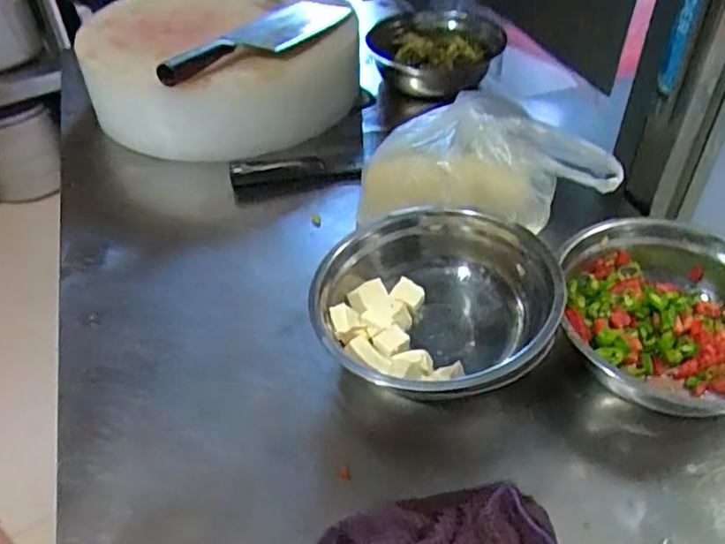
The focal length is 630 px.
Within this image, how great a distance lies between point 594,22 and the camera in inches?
41.92

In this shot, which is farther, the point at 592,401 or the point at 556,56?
the point at 556,56

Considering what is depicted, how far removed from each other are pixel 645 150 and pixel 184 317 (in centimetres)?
50.8

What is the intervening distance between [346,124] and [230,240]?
0.219 m

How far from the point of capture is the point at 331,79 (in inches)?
32.06

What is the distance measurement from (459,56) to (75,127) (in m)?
0.565

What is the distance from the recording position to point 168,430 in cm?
50.9

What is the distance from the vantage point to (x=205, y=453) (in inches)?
19.48

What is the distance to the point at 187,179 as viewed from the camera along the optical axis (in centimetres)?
81.0

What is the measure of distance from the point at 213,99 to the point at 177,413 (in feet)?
1.294

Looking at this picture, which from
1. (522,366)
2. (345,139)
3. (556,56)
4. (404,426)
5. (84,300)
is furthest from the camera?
(556,56)

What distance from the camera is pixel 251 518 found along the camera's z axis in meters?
0.453

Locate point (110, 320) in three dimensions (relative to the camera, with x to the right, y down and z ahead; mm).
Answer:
(-241, 46, 599)

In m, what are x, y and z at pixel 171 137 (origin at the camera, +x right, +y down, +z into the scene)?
(-0.236, -0.166, 0.772)

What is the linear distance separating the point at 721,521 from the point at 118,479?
43.7cm

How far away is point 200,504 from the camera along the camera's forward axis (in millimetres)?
462

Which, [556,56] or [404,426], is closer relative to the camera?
[404,426]

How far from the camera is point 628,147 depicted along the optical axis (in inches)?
27.45

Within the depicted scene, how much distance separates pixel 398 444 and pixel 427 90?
22.21 inches

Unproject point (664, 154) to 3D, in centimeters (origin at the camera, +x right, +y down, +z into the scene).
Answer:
(31.2, -12.1, 64.7)

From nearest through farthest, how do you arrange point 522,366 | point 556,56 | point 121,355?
1. point 522,366
2. point 121,355
3. point 556,56

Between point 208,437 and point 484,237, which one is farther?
point 484,237

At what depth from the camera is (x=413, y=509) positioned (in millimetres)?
427
